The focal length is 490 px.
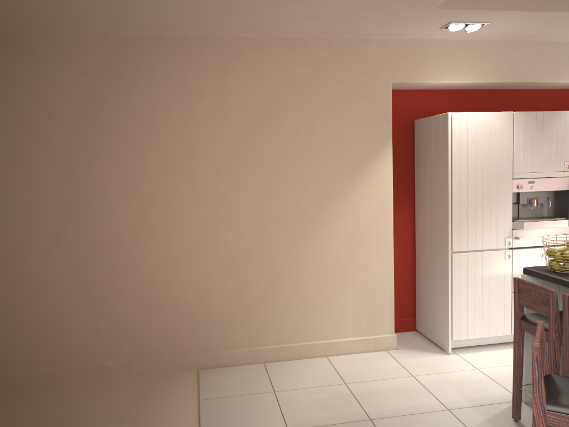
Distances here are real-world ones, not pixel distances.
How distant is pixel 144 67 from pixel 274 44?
45.8 inches

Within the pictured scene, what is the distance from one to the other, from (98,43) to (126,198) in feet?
4.35

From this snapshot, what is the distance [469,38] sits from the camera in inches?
187

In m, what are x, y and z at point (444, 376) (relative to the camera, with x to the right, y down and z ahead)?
(1.37, 1.42, 4.22)

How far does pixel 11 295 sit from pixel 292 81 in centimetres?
308

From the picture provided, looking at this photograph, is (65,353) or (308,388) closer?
(308,388)

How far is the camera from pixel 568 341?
2930 millimetres

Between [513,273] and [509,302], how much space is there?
11.1 inches

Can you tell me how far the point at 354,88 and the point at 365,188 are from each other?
3.07 feet

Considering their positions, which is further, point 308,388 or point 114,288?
point 114,288

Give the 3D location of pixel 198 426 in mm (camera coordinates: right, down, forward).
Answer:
(-620, 1559, 3556)

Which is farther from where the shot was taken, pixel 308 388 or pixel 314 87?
pixel 314 87

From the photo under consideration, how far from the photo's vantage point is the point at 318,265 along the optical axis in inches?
184

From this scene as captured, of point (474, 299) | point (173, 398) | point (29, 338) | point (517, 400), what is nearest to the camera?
point (517, 400)

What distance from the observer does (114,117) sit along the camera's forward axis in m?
4.24

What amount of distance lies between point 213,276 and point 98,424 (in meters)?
1.50

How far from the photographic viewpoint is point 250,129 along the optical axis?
446cm

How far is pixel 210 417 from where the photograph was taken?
3649 millimetres

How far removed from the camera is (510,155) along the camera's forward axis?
4.61 m

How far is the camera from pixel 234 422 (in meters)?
3.57

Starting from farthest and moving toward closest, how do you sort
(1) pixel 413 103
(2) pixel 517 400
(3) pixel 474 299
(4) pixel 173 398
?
1. (1) pixel 413 103
2. (3) pixel 474 299
3. (4) pixel 173 398
4. (2) pixel 517 400

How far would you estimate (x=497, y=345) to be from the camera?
488cm

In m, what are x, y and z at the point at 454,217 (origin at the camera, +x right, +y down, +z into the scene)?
(1.57, 0.06, 4.56)
